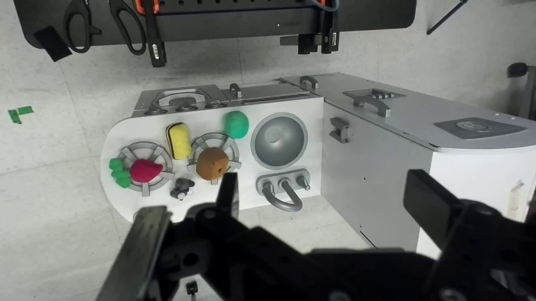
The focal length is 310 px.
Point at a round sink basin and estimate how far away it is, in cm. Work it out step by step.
Pixel: (279, 146)
Opposite edges: (251, 152), (307, 130)
Size in the image = √((307 − 251)² + (152 − 130)²) = 60 px
Real size ≈ 16.4 cm
Depth = focal length × real size ÷ size in the image = 310 × 16.4 ÷ 60 = 84.7 cm
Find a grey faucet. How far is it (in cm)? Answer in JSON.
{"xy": [286, 206], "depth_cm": 79.9}
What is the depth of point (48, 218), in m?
1.18
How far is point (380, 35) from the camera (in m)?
1.30
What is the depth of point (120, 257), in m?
0.09
